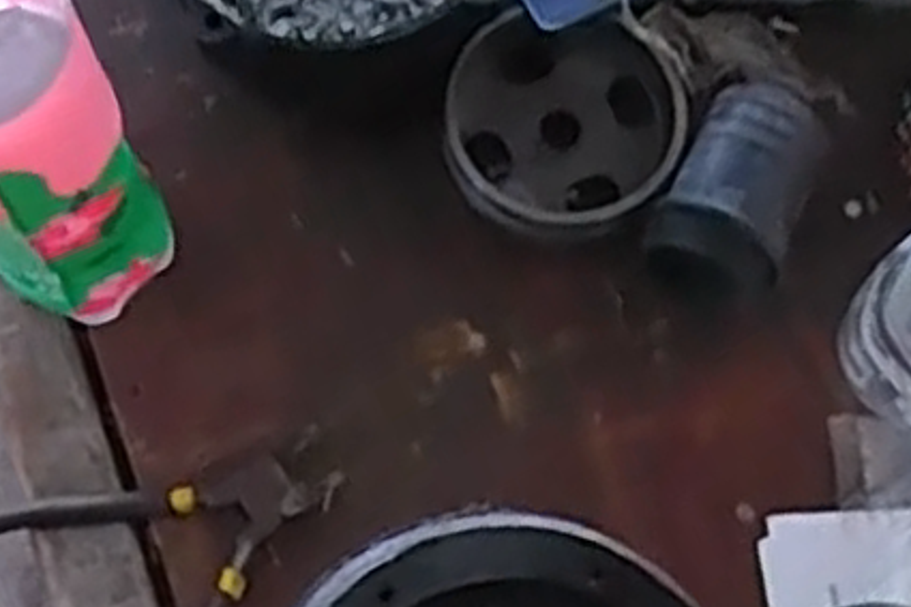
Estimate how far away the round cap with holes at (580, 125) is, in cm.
53.1
